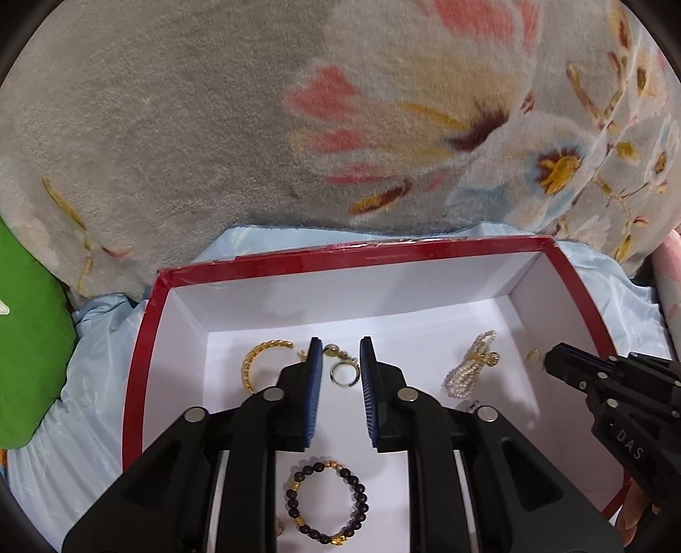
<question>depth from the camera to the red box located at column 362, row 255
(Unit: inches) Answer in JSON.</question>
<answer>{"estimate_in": 6.7}</answer>
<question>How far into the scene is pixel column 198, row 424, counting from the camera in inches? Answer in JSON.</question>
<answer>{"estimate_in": 2.3}</answer>
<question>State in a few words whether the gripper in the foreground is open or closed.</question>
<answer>It is open.</answer>
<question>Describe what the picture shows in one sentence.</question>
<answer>A black two-jawed gripper reaches over a white box with a red rim that holds several pieces of jewellery, with a floral fuzzy fabric behind it.</answer>
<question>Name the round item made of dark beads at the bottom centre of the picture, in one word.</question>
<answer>Bracelet</answer>
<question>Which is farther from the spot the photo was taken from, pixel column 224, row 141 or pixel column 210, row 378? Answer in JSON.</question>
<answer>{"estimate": "pixel column 210, row 378"}</answer>
